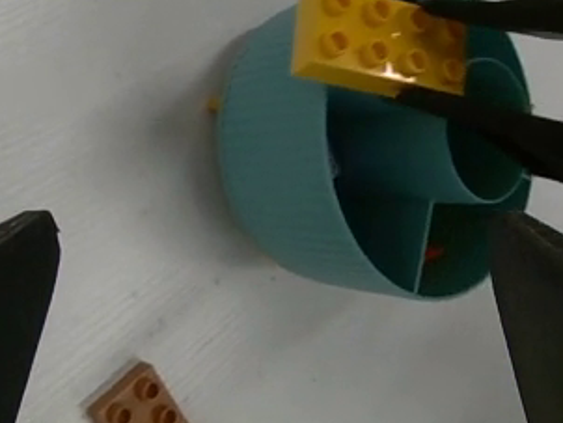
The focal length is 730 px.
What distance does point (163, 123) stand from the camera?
341 mm

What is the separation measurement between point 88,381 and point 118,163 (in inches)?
3.74

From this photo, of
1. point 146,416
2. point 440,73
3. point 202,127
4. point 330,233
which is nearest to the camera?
point 440,73

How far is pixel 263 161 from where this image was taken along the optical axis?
31.2 cm

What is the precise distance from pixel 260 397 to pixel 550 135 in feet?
0.689

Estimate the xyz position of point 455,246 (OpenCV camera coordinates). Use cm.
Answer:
(8.4, 1.7, 35.2)

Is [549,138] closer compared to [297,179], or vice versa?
[549,138]

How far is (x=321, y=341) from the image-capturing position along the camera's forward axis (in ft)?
1.335

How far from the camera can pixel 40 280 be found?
0.145 meters

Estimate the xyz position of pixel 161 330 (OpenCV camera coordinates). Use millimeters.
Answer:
(-55, 54, 344)

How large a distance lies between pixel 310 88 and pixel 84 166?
0.347 feet

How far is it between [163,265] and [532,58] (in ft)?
1.112

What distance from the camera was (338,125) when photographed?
0.334 m

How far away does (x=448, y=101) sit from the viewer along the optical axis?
0.257 meters

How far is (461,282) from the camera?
0.330m

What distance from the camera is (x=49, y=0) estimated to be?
0.998ft

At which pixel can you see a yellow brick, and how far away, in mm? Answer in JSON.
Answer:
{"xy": [379, 41], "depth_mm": 254}

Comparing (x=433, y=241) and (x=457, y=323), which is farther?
(x=457, y=323)

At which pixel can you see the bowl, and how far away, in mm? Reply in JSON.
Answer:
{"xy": [274, 164], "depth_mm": 307}
